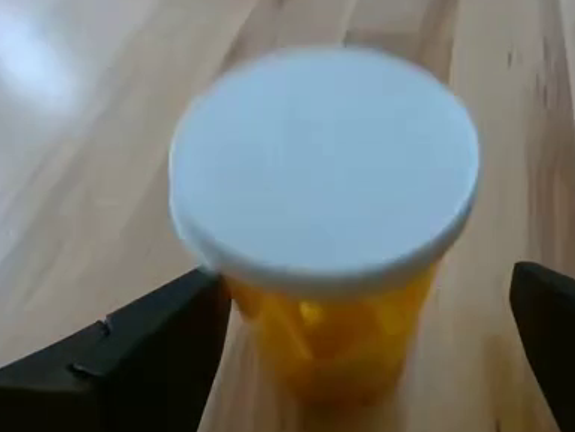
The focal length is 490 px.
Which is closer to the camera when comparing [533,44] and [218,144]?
[218,144]

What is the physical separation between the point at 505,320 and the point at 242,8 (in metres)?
0.17

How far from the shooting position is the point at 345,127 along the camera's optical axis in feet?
0.23

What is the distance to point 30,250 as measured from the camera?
0.14 metres

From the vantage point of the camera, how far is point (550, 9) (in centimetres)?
19.3

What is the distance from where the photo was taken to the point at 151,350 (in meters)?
0.07

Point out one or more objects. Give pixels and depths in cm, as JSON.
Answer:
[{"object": "white cap", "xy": [323, 166], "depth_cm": 6.6}]

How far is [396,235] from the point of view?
0.06 metres

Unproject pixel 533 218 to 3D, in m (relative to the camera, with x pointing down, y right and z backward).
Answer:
(0.001, 0.071, -0.133)

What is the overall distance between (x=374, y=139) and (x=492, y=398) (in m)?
0.07

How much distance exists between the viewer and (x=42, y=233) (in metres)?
0.15

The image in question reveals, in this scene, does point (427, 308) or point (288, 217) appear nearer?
point (288, 217)

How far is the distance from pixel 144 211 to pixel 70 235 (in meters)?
0.02

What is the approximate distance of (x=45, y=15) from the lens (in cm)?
21.7

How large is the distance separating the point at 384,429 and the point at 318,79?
76mm

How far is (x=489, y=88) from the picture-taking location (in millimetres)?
166

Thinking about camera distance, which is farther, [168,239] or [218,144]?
[168,239]

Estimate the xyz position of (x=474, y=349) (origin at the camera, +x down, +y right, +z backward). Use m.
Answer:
(0.032, 0.045, -0.113)
